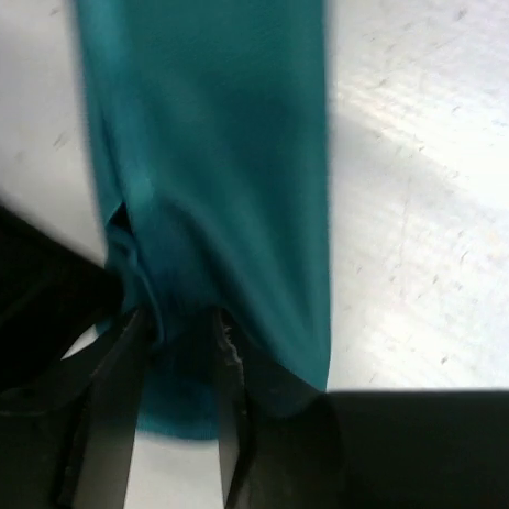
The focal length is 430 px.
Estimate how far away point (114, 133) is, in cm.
14.6
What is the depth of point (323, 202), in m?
0.145
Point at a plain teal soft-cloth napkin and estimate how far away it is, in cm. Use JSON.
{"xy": [205, 90], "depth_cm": 14.4}
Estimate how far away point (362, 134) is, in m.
0.137
